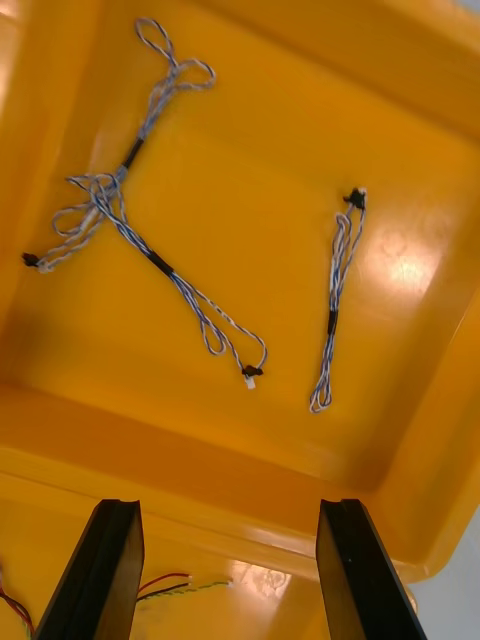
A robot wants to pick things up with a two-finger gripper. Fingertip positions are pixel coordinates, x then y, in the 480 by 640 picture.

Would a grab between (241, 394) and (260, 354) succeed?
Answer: Yes

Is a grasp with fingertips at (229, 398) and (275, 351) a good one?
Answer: Yes

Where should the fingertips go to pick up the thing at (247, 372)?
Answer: [[230, 384], [274, 362]]

